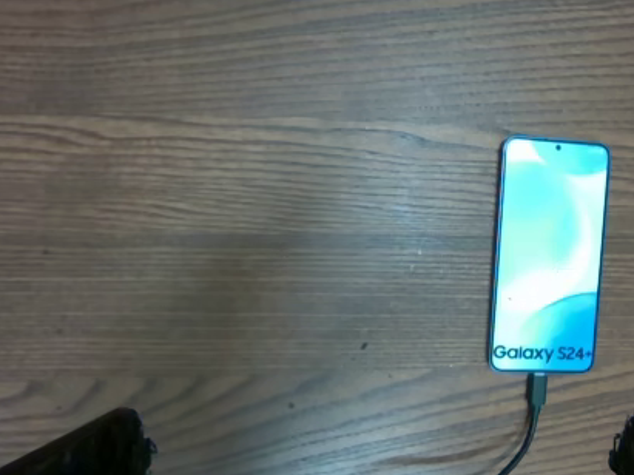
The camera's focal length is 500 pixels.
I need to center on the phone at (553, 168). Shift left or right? right
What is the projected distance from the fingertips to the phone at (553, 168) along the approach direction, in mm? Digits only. 257
